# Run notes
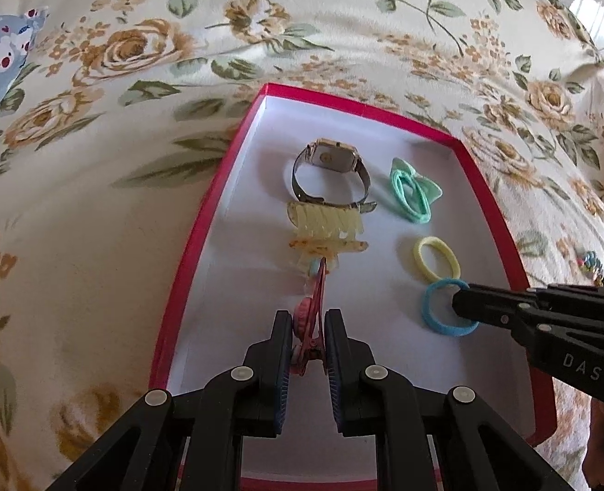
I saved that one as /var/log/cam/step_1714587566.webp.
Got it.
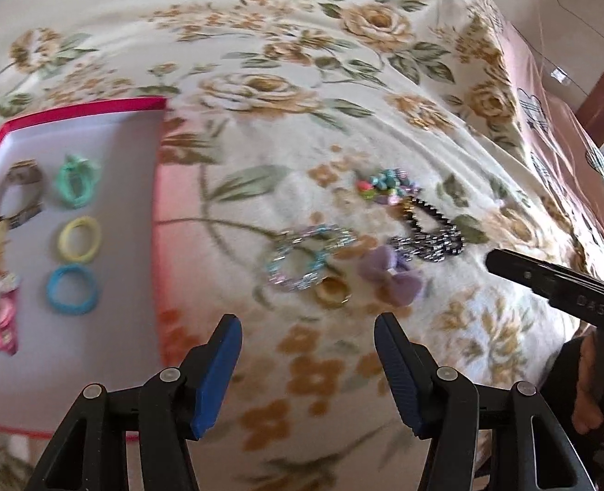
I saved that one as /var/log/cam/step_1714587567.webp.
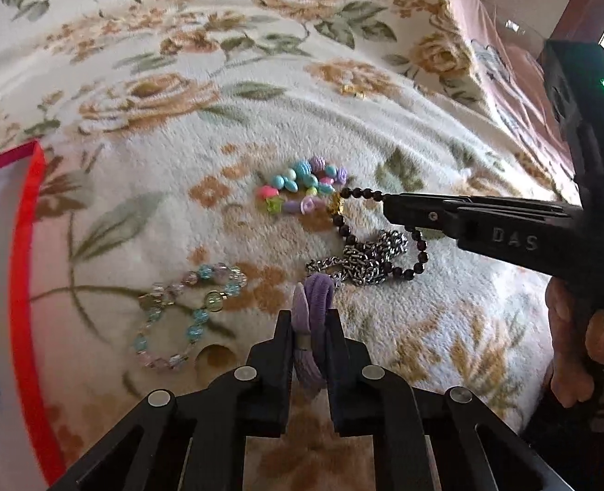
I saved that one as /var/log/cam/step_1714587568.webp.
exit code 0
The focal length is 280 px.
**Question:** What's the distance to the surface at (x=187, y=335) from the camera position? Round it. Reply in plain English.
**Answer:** The surface at (x=187, y=335) has a depth from the camera of 0.13m.

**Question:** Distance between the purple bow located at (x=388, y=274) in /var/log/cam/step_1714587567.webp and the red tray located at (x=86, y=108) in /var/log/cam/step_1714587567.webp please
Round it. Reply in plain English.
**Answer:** Going straight from the purple bow located at (x=388, y=274) in /var/log/cam/step_1714587567.webp to the red tray located at (x=86, y=108) in /var/log/cam/step_1714587567.webp covers 0.33m.

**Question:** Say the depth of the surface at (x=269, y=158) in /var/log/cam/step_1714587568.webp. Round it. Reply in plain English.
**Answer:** The camera is separated from the surface at (x=269, y=158) in /var/log/cam/step_1714587568.webp by 0.21m.

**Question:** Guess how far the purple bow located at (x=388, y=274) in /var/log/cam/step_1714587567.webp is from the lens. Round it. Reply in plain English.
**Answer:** Looking through the camera, the purple bow located at (x=388, y=274) in /var/log/cam/step_1714587567.webp is about 0.19m away.

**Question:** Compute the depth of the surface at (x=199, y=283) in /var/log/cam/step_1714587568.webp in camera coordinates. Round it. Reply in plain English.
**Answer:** Looking through the camera, the surface at (x=199, y=283) in /var/log/cam/step_1714587568.webp is about 0.15m away.

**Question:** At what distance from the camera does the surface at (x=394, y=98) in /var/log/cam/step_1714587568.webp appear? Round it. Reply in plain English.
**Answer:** The distance from the camera to the surface at (x=394, y=98) in /var/log/cam/step_1714587568.webp comes out to 0.33m.

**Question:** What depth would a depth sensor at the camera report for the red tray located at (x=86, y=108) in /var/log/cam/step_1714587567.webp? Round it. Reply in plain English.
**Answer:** Measured from the camera, the red tray located at (x=86, y=108) in /var/log/cam/step_1714587567.webp is 0.20m away.

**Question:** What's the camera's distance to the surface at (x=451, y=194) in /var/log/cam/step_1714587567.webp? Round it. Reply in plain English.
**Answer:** The estimated depth of the surface at (x=451, y=194) in /var/log/cam/step_1714587567.webp from the camera is 0.29m.

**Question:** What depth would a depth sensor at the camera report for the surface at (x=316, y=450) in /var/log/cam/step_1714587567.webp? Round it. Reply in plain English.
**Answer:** As far as I can tell, the surface at (x=316, y=450) in /var/log/cam/step_1714587567.webp is 0.13m from the camera.

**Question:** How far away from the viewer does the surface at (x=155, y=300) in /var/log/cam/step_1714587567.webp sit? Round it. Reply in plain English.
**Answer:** From the lens, the surface at (x=155, y=300) in /var/log/cam/step_1714587567.webp is about 0.16m away.

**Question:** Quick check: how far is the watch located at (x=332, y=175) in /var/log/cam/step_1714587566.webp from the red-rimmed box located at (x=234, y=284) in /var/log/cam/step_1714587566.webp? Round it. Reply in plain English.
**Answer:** The distance separating the watch located at (x=332, y=175) in /var/log/cam/step_1714587566.webp and the red-rimmed box located at (x=234, y=284) in /var/log/cam/step_1714587566.webp is roughly 0.11m.

